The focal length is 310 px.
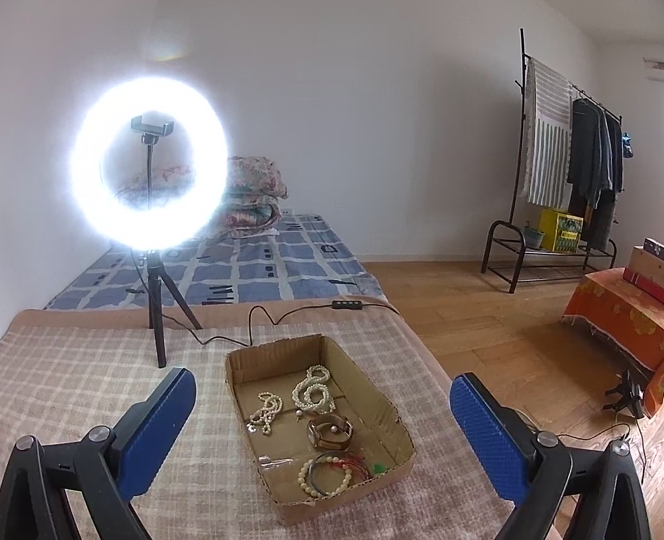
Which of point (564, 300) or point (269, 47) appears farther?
point (564, 300)

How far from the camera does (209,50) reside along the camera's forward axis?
1.28m

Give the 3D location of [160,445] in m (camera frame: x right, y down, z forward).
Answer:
(-0.052, 0.053, 0.072)

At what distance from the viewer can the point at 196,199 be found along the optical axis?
0.43 meters

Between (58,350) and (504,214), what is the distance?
2.55 meters

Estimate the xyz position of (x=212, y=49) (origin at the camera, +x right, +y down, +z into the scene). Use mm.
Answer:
(-639, -1225, 1286)

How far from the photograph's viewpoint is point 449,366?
103.1cm

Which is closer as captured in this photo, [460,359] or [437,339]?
[460,359]

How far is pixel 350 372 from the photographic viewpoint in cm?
43.1

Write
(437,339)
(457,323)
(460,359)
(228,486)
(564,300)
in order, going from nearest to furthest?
(228,486)
(460,359)
(437,339)
(457,323)
(564,300)

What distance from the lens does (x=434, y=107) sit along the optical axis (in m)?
1.66

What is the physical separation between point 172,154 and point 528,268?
8.201 ft

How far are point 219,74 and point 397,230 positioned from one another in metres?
1.42

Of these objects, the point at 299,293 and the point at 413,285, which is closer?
the point at 299,293

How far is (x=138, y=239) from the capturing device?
43.7 cm

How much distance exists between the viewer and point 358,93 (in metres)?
1.55

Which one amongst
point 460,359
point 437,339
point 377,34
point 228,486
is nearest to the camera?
point 228,486

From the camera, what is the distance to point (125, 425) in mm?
66

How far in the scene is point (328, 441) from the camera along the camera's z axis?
333 mm

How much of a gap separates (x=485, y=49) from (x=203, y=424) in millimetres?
2464

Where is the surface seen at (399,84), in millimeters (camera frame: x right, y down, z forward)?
(411, -1108, 1570)

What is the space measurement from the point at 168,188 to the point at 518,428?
126.9cm

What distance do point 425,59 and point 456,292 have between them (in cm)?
144.0
